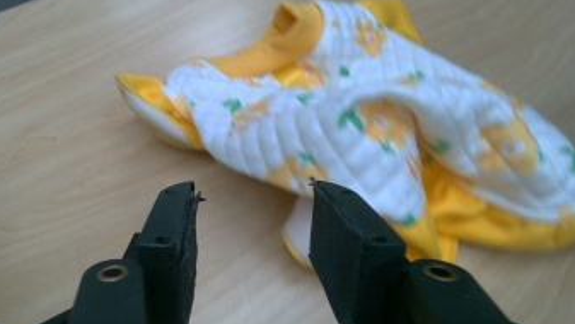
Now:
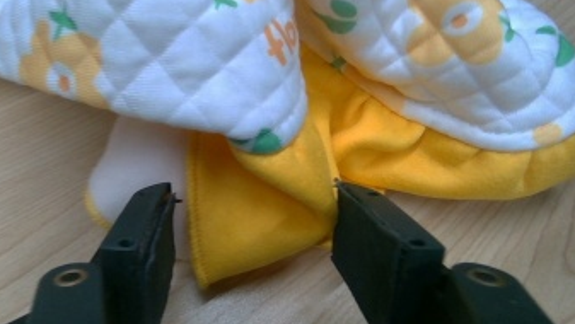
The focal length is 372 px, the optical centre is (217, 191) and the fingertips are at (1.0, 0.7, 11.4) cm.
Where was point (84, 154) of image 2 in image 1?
[259, 208]
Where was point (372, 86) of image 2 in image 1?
[452, 176]
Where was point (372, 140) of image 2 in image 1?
[453, 210]
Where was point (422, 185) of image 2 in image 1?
[484, 238]
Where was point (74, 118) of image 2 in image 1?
[246, 185]
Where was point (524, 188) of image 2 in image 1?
[553, 244]
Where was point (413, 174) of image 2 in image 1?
[478, 231]
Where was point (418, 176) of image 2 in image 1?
[482, 232]
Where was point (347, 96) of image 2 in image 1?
[434, 180]
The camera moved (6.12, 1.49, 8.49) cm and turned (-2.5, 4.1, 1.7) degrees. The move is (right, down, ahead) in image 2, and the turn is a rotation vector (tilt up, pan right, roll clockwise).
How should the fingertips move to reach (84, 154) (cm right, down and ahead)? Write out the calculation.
In image 1: (259, 208)
Lens distortion: small
With the camera's turn undone = (259, 208) rotated by (2.5, -4.1, -1.7) degrees = (232, 191)
Disparity in x = 232 - 84 = 148 px
Pixels from centre = 232 - 217 = 15 px
Depth = (focal length * move right - pixels from centre * move ahead) / disparity = (372 * 6.12 - 15 * 8.49) / 148 = (2276.64 - 127.35) / 148 = 2149.29 / 148 = 14.5 cm
Right of the camera = (x - centre x) * depth / focal length = (84 - 217) * 14.5 / 372 = -5.2 cm
Down from the camera = (y - centre y) * depth / focal length = (154 - 191) * 14.5 / 372 = -1.4 cm
From the fingertips = (right, down, depth) - fingertips = (-5.2, -1.4, 14.5) - (1.0, 0.7, 11.4) = (-6.2, -2.1, 3.1) cm
Would closing now pinch that exact spot? no
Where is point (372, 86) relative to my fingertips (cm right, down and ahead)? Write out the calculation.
In image 1: (452, 176)
Lens distortion: small
With the camera's turn undone = (452, 176) rotated by (2.5, -4.1, -1.7) degrees = (416, 154)
Disparity in y = 154 - 86 = 68 px
Pixels from centre = 154 - 191 = -37 px
Depth = (focal length * move down - pixels from centre * move ahead) / disparity = (372 * 1.49 - (-37) * 8.49) / 68 = (554.28 - (-314.13)) / 68 = 868.41 / 68 = 12.8 cm
Right of the camera = (x - centre x) * depth / focal length = (372 - 217) * 12.8 / 372 = 5.3 cm
Down from the camera = (y - centre y) * depth / focal length = (86 - 191) * 12.8 / 372 = -3.6 cm
From the fingertips = (right, down, depth) - fingertips = (5.3, -3.6, 12.8) - (1.0, 0.7, 11.4) = (4.3, -4.3, 1.4) cm
Would closing now pinch that exact spot? no
